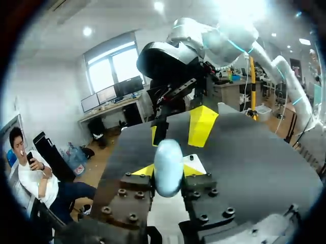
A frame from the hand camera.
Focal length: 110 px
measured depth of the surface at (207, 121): 9.9 centimeters
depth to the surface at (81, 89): 219.6 centimeters
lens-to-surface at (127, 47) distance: 219.6 centimeters
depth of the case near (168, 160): 7.2 centimeters
